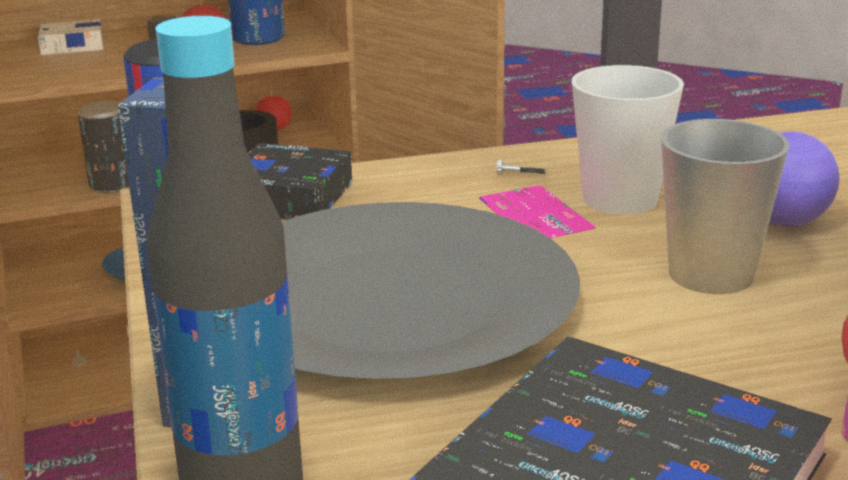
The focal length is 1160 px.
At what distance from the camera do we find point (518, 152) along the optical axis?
966mm

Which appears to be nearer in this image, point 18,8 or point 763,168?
point 763,168

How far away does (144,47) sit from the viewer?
789mm

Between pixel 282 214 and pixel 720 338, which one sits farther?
pixel 282 214

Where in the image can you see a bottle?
(219, 275)

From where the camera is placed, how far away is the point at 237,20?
5.694 ft

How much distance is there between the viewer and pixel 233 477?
53.4 centimetres

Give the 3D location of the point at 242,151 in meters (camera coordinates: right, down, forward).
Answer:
(-0.077, -0.038, 0.493)

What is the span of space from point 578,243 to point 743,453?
0.28 metres

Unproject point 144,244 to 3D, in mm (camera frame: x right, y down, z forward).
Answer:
(-137, 2, 569)

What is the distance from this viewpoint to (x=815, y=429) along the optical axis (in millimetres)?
568

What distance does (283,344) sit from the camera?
524 millimetres

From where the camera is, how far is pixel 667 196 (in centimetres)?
73.3

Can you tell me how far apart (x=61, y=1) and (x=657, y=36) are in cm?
115.6

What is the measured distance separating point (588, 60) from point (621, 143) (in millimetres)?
2698

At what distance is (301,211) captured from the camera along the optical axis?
0.84 m

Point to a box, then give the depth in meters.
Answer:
[302, 177], 0.853 meters

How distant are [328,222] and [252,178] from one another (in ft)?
1.04

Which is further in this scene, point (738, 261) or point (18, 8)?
point (18, 8)
